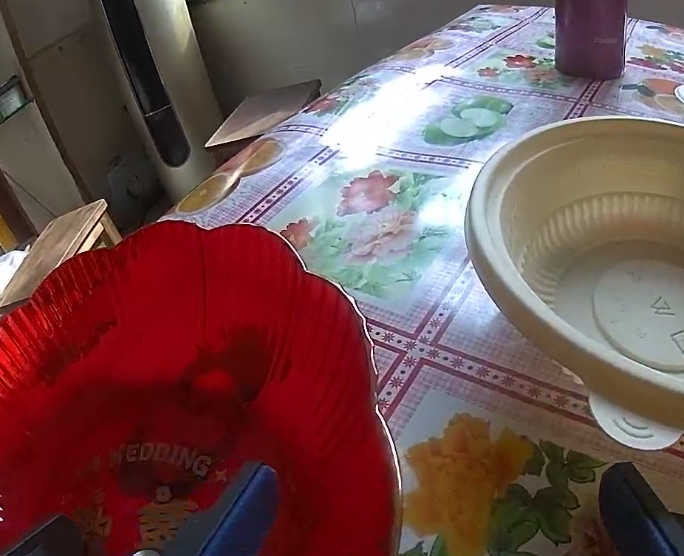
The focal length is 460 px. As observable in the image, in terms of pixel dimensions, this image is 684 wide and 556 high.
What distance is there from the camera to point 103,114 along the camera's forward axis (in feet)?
5.726

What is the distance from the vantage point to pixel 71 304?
0.574 ft

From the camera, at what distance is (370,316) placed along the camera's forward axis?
176 millimetres

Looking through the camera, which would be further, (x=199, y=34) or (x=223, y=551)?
(x=199, y=34)

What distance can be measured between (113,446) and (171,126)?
1748mm

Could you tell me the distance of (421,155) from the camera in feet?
0.846

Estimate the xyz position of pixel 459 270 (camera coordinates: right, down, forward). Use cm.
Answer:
(4.7, -0.3, 18.1)

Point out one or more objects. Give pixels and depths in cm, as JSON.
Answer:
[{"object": "cream plastic bowl", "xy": [669, 291], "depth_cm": 14.4}]

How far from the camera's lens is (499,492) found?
113 mm

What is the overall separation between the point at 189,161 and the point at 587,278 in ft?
6.038

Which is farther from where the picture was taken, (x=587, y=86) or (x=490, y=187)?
(x=587, y=86)

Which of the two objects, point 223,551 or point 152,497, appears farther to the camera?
point 152,497

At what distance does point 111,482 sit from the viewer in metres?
0.146

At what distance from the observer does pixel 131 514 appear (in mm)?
133

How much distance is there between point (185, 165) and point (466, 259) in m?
1.805

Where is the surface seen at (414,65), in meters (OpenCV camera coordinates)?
(0.057, -0.195, 0.380)

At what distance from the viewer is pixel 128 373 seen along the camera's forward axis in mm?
178

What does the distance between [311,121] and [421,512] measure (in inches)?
10.87
